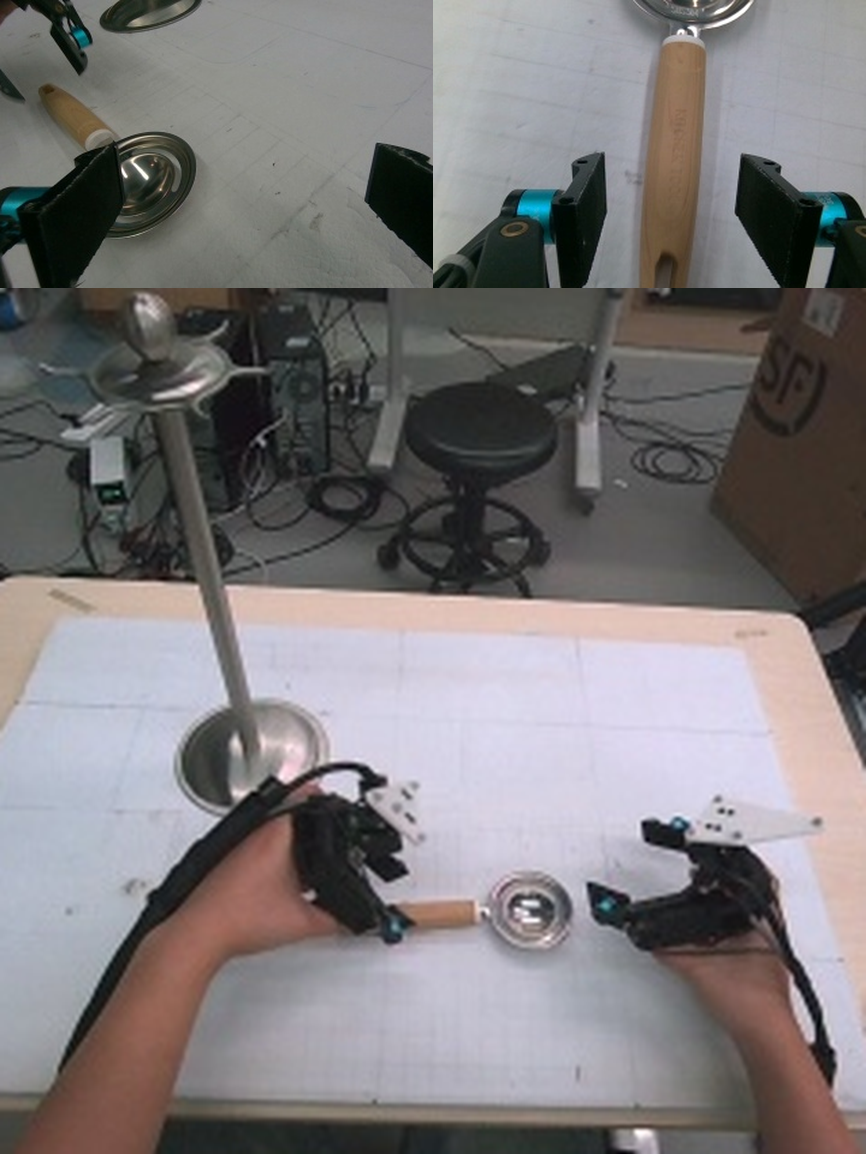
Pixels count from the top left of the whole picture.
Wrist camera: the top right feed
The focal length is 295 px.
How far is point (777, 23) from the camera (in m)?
0.159
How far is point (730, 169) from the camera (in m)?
0.140
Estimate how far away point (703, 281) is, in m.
0.129
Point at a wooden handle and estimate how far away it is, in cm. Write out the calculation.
Position in the image: (671, 177)
Edge pixels: (643, 178), (698, 183)
Span in pixels = √((698 - 643)² + (183 - 178)²) = 55 px
True span ≈ 2.3 cm
Distance from the camera = focal length × true span / span in pixels = 295 × 2.3 / 55 = 12.3 cm
